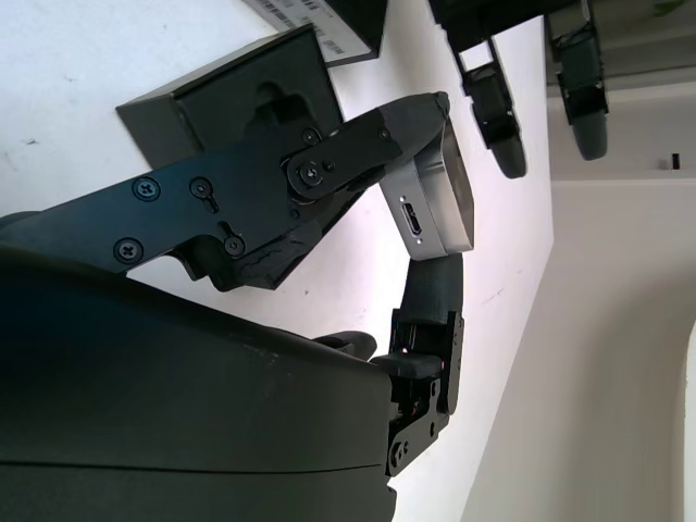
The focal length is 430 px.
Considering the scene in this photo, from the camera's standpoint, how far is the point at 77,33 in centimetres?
15.2

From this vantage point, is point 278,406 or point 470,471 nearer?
point 278,406

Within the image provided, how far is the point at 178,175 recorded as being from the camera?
7.3 centimetres

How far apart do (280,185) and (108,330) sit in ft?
0.147

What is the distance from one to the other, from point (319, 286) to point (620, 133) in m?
1.781

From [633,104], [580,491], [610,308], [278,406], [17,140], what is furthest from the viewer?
[633,104]

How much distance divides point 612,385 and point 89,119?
41.23 inches

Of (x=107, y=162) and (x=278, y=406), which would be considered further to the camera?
(x=107, y=162)

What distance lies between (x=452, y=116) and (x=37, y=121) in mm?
364

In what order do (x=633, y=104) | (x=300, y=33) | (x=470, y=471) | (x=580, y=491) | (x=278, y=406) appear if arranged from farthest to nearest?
(x=633, y=104)
(x=580, y=491)
(x=470, y=471)
(x=300, y=33)
(x=278, y=406)

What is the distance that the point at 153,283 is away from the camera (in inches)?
7.26

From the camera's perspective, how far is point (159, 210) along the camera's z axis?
0.071 m

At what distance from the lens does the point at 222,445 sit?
6.2cm

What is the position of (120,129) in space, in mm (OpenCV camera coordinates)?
(-94, -52, 167)

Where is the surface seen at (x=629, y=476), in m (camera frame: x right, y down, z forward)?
(0.497, 0.393, 0.775)

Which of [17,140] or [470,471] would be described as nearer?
[17,140]

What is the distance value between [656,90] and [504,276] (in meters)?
1.559

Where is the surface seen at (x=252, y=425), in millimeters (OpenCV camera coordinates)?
(-16, 25, 66)

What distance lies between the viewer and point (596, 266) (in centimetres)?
113.0

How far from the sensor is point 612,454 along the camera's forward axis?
817mm

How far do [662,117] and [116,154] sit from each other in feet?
6.500

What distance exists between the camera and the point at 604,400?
89.7 cm

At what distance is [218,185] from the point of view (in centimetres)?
7.8
